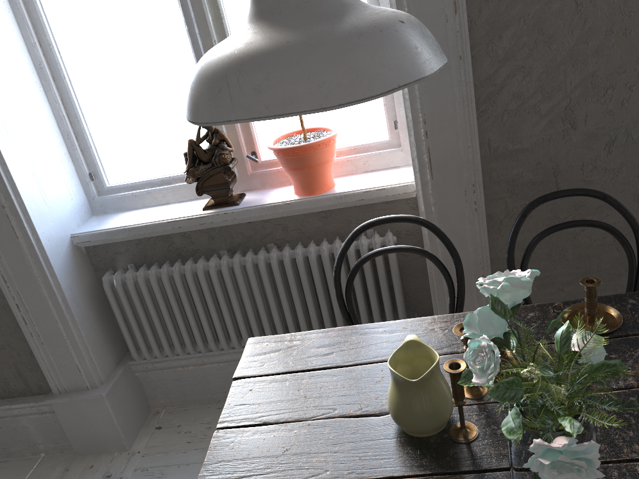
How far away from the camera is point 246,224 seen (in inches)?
86.9

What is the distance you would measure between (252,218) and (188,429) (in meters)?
0.99

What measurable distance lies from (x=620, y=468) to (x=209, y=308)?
161 centimetres

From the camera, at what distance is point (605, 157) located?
5.68 ft

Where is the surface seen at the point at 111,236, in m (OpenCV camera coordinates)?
(-0.80, -0.01, 2.23)

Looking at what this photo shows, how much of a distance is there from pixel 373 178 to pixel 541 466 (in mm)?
1480

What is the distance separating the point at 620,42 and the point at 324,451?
1380 mm

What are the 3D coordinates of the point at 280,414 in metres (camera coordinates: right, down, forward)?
(-0.09, 0.40, 1.30)

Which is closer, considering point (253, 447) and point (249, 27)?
point (249, 27)

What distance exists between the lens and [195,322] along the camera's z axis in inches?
90.9

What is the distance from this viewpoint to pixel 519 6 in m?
1.58

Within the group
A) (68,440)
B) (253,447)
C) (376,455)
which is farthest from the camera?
(68,440)

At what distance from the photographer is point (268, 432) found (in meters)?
1.25

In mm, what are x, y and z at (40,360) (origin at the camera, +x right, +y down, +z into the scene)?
(-1092, 475, 2275)

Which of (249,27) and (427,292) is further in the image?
(427,292)

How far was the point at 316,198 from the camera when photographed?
2.07 meters

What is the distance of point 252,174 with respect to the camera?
7.49 ft

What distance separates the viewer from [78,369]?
2277mm

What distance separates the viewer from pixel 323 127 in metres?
2.16

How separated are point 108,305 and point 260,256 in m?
0.76

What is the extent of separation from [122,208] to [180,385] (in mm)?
824

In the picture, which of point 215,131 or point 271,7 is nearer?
point 271,7

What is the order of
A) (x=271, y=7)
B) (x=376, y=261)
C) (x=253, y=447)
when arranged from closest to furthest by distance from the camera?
(x=271, y=7) → (x=253, y=447) → (x=376, y=261)
